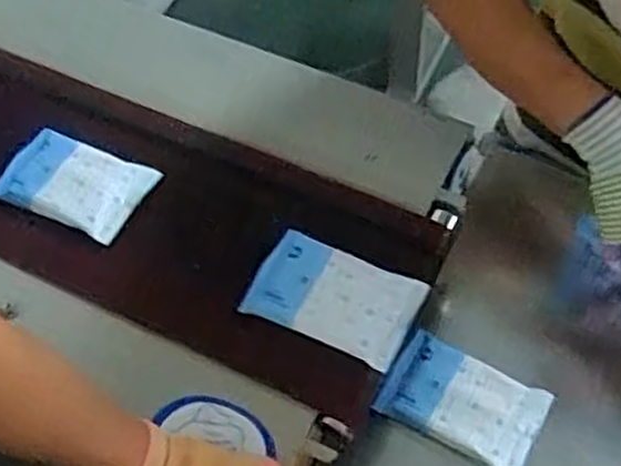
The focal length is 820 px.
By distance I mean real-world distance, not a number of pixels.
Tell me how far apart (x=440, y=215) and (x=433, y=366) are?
133mm

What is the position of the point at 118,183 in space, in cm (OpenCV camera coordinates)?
(-17.3, -4.4, 74.3)

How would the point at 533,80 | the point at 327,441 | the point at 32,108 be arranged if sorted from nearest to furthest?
the point at 327,441 < the point at 533,80 < the point at 32,108

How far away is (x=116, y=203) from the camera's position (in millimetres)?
731

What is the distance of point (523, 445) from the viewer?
67.8 cm

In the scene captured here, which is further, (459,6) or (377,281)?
(459,6)

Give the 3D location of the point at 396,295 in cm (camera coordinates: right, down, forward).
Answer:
(7.0, 5.1, 66.3)

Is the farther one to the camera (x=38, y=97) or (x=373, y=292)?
(x=38, y=97)

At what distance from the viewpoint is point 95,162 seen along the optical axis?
758 mm

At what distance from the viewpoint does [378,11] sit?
4.560ft

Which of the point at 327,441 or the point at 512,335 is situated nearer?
the point at 327,441

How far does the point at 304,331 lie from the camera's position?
0.658 m

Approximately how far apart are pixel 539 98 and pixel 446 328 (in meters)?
0.234

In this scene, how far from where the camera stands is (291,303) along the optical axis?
66.7 centimetres

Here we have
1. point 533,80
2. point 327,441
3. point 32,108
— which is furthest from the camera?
point 32,108

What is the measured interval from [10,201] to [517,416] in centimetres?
48.1

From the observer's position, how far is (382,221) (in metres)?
0.735

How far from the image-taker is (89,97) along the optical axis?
822 millimetres

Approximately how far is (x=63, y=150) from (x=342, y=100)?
0.893 feet

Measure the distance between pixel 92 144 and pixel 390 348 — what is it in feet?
1.122

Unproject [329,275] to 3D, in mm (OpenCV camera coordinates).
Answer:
(16, 35, 678)

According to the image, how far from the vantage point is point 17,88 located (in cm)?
82.8

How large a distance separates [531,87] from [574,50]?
0.120m
